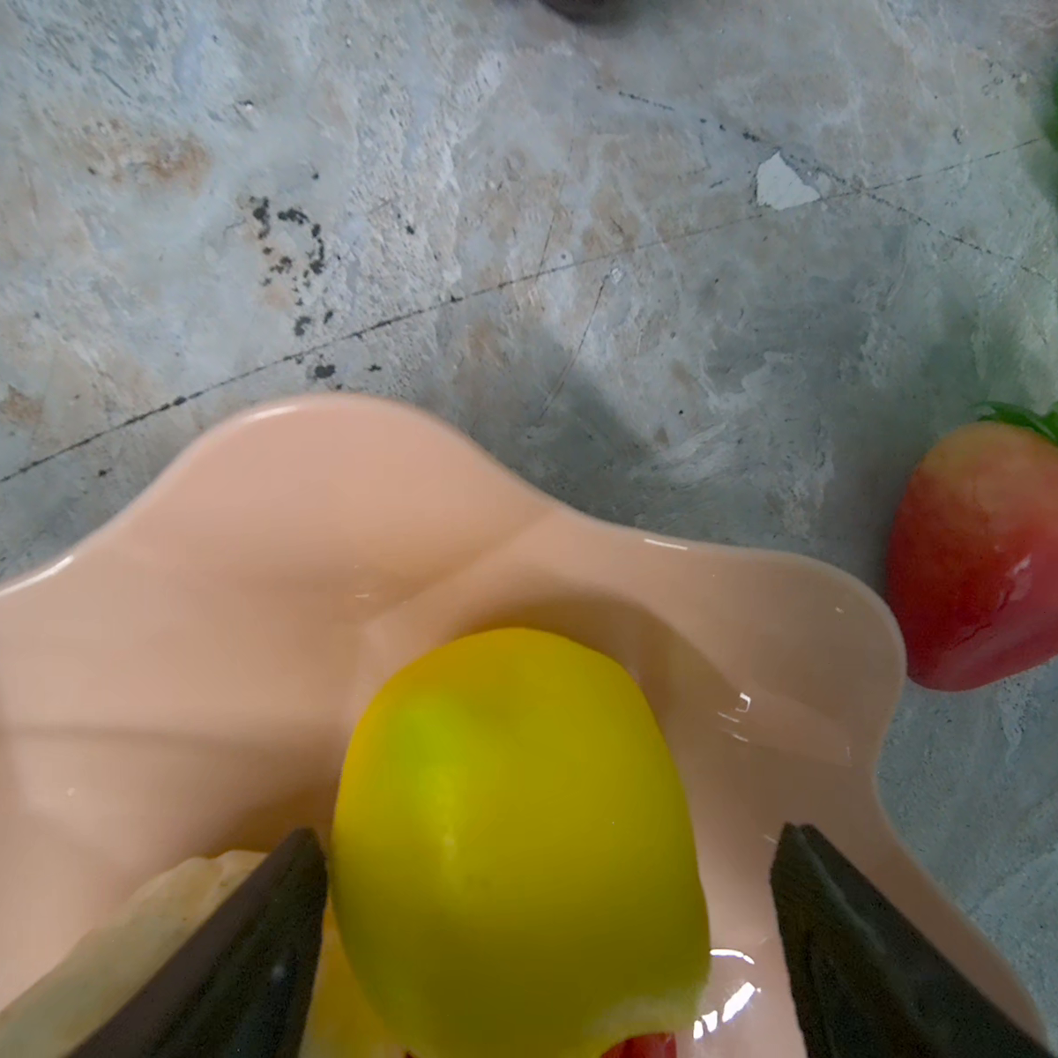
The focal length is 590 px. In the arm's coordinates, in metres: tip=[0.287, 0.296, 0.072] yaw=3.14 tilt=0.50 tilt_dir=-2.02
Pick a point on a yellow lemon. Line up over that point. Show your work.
Yellow lemon: pixel (503, 825)
Where the gripper would land: (542, 860)
Error right in the picture ≈ -0.006 m
Error up in the picture ≈ 0.008 m
Picture right, in the arm's axes = (cos(yaw), sin(yaw)) = (cos(3.14), sin(3.14)) = (-1.000, 0.002)
Picture up, in the arm's axes = (-sin(yaw), cos(yaw)) = (-0.002, -1.000)
Move = error right · picture right + error up · picture up = -0.006 · (-1.000, 0.002) + 0.008 · (-0.002, -1.000) = (0.006, -0.008) m
Target = tip + move = (0.287, 0.296) + (0.006, -0.008) = (0.293, 0.288) m
Length of the move = √(0.006² + (-0.008)²) = 0.010 m
Lined up to begin with (within 0.02 m)? 0.010 < 0.02, so yes
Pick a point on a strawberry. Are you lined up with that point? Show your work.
Strawberry: pixel (1006, 558)
Where the gripper would land: (542, 860)
Error right in the picture ≈ 0.124 m
Error up in the picture ≈ 0.040 m
Picture right, in the arm's axes = (cos(yaw), sin(yaw)) = (cos(3.14), sin(3.14)) = (-1.000, 0.002)
Picture up, in the arm's axes = (-sin(yaw), cos(yaw)) = (-0.002, -1.000)
Move = error right · picture right + error up · picture up = 0.124 · (-1.000, 0.002) + 0.040 · (-0.002, -1.000) = (-0.124, -0.040) m
Target = tip + move = (0.287, 0.296) + (-0.124, -0.040) = (0.163, 0.256) m
Length of the move = √((-0.124)² + (-0.040)²) = 0.130 m
Lined up (within 0.02 m)? 0.130 ≥ 0.02, so no
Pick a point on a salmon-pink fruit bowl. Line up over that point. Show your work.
Salmon-pink fruit bowl: pixel (137, 642)
Where the gripper would land: (542, 860)
Error right in the picture ≈ -0.065 m
Error up in the picture ≈ 0.032 m
Picture right, in the arm's axes = (cos(yaw), sin(yaw)) = (cos(3.14), sin(3.14)) = (-1.000, 0.002)
Picture up, in the arm's axes = (-sin(yaw), cos(yaw)) = (-0.002, -1.000)
Move = error right · picture right + error up · picture up = -0.065 · (-1.000, 0.002) + 0.032 · (-0.002, -1.000) = (0.065, -0.032) m
Target = tip + move = (0.287, 0.296) + (0.065, -0.032) = (0.352, 0.264) m
Length of the move = √(0.065² + (-0.032)²) = 0.072 m
Lined up to begin with (within 0.02 m)? 0.072 ≥ 0.02, so no
